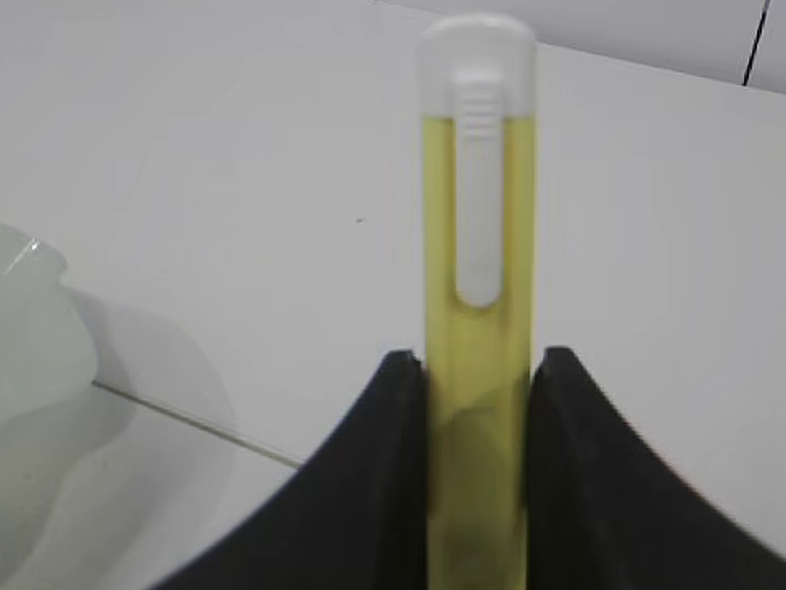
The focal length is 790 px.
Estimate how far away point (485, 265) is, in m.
0.10
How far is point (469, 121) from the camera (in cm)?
9.7
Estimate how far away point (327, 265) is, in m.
0.41
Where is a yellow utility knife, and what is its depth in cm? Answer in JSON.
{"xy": [475, 58], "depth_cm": 9.7}
